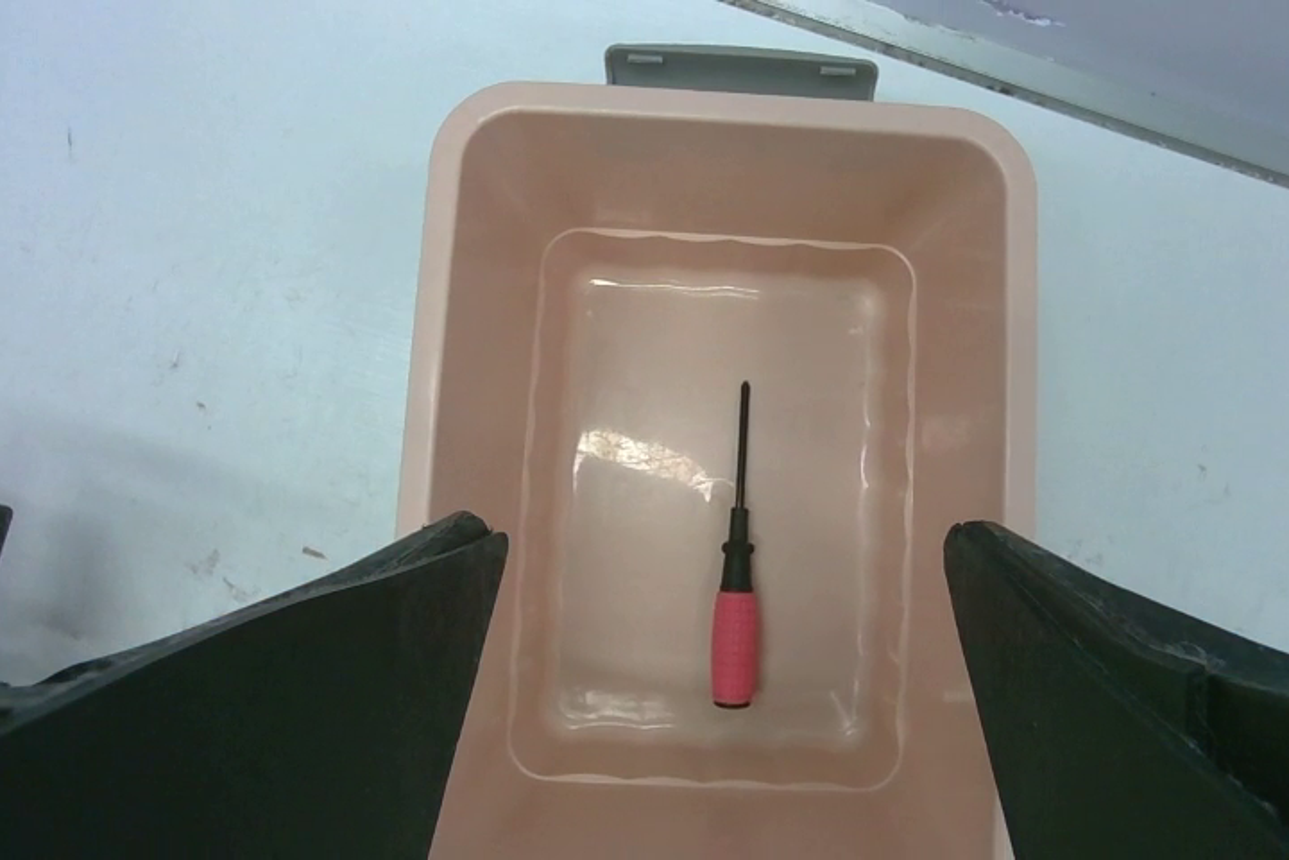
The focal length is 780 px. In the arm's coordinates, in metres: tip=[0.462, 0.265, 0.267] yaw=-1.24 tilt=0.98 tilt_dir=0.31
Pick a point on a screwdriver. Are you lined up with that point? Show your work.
Screwdriver: at (733, 635)
Where the gripper would land if lowered vertically: (714, 515)
Offset right in the picture ~ 0.009 m
Offset up in the picture ~ -0.057 m
Picture right, in the arm's axes = (cos(yaw), sin(yaw)) = (cos(-1.24), sin(-1.24)) = (0.325, -0.946)
Picture up, in the arm's axes = (-sin(yaw), cos(yaw)) = (0.946, 0.325)
Move = offset right * picture right + offset up * picture up = 0.009 * (0.325, -0.946) + (-0.057) * (0.946, 0.325) = (-0.051, -0.027) m
Target = tip + move = (0.462, 0.265) + (-0.051, -0.027) = (0.411, 0.238) m
Length of the move = sqrt((-0.051)**2 + (-0.027)**2) = 0.058 m
Lined up (within 0.02 m)? 0.058 >= 0.02, so no
